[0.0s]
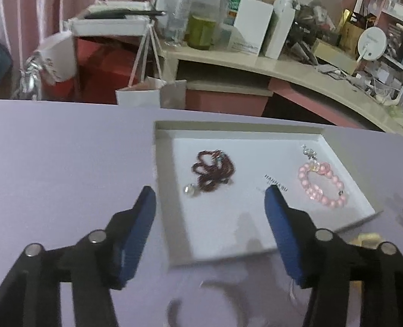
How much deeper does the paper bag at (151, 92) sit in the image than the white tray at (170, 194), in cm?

~30.0 cm

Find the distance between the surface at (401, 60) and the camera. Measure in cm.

~65.1 cm

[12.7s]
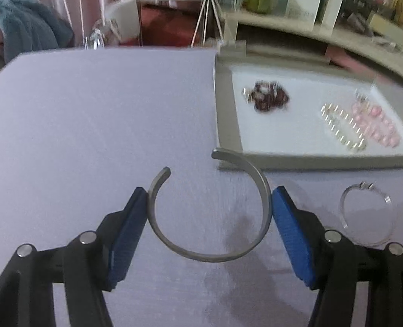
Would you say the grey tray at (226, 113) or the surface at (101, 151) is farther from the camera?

the grey tray at (226, 113)

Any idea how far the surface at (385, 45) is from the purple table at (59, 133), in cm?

~105.0 cm

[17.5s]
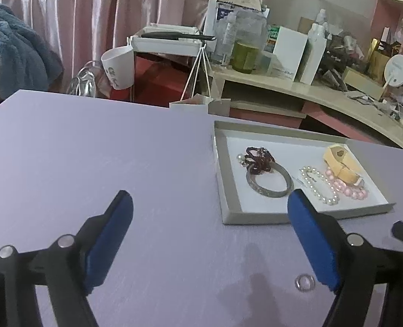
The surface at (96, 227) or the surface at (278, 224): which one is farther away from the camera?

the surface at (278, 224)

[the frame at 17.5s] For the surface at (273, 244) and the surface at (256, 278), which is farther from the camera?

the surface at (273, 244)

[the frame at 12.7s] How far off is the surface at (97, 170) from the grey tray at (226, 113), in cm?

~15.2 cm

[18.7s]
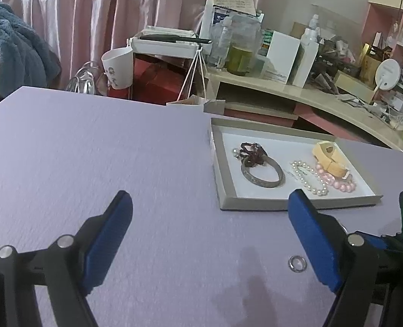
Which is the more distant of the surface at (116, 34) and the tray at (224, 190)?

the surface at (116, 34)

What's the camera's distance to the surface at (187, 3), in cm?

~86.1 cm

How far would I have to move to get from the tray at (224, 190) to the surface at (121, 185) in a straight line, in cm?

~12.9 cm

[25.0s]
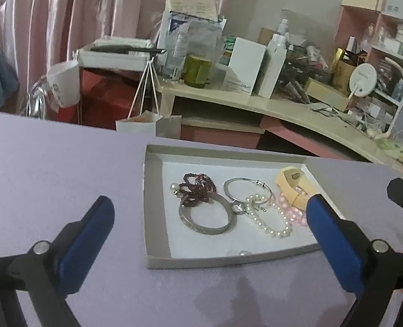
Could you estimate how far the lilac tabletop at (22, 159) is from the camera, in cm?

~27.5 cm

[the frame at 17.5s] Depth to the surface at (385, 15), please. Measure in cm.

~82.0 cm

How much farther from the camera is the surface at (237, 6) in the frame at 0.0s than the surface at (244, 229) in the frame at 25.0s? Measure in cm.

32.7 cm

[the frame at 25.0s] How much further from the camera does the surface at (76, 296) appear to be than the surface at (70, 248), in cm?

~9.6 cm

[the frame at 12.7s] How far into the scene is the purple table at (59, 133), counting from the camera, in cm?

~23.4 cm

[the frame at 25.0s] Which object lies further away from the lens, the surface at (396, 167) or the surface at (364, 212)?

the surface at (396, 167)

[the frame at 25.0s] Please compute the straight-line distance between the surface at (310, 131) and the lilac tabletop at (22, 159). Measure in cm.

~85.5 cm

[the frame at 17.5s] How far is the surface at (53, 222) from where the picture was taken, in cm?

~21.8 cm

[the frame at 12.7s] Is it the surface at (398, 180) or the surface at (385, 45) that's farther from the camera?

the surface at (385, 45)

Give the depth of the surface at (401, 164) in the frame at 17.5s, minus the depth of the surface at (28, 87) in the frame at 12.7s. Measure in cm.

14.0 cm

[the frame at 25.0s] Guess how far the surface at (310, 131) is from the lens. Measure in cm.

~79.1 cm

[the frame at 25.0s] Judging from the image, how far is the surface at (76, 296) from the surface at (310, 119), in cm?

~83.0 cm

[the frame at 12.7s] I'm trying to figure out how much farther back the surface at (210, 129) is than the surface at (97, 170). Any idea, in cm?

~4.1 cm

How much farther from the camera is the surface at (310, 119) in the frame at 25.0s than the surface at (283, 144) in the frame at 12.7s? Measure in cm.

52.6 cm

